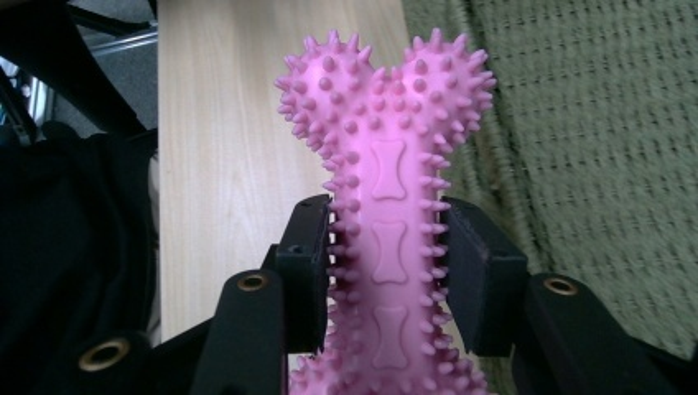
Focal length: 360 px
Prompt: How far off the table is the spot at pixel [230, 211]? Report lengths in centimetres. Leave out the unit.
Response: 0.0

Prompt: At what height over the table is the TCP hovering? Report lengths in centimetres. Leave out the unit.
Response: 15.5

